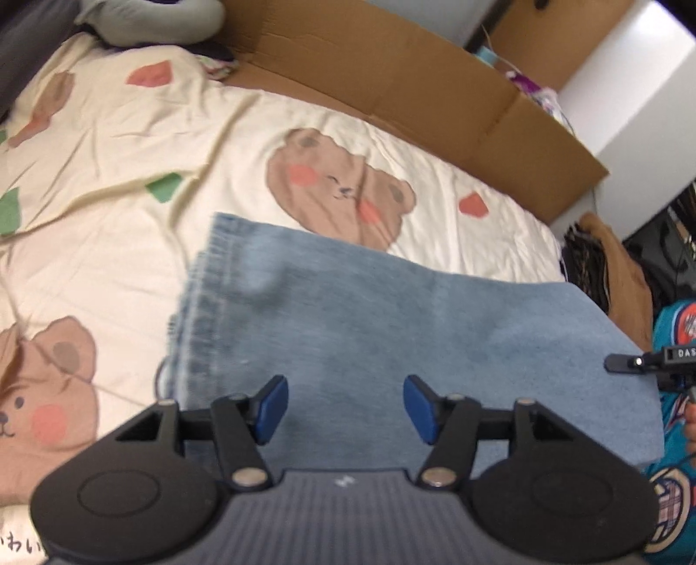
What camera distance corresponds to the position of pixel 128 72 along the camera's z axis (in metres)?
0.28

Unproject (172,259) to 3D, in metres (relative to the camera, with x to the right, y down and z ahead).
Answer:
(-0.154, -0.042, 0.258)

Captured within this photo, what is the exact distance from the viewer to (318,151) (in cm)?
39.6

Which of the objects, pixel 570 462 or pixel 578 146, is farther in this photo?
pixel 578 146

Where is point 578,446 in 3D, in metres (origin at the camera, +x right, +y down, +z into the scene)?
(0.058, 0.035, 0.059)

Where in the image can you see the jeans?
(392, 330)

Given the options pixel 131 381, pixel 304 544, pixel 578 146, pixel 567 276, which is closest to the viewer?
pixel 304 544

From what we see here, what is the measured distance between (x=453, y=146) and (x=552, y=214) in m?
0.25

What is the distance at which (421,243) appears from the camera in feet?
1.27

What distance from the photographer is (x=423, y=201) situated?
431 millimetres

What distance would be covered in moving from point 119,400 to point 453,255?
39.6 centimetres

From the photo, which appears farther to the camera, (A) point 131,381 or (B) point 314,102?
(B) point 314,102

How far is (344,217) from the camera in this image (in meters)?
0.35

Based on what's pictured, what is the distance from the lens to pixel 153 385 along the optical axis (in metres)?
0.21

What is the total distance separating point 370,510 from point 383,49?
621 millimetres

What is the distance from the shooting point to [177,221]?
275 millimetres

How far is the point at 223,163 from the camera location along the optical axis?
0.33 meters

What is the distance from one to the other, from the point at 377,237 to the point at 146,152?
11.52 inches
